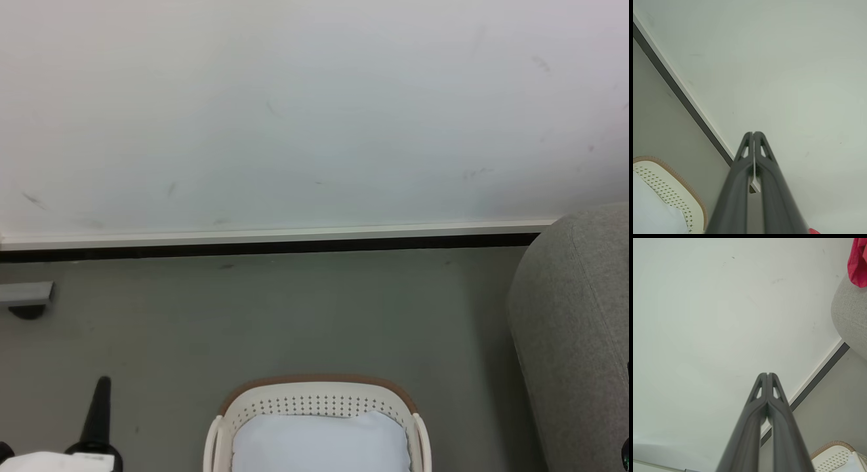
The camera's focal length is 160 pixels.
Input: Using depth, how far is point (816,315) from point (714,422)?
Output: 75.3 centimetres
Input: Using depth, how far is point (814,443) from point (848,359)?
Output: 39.9 centimetres
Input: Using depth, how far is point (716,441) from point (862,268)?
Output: 105.5 centimetres
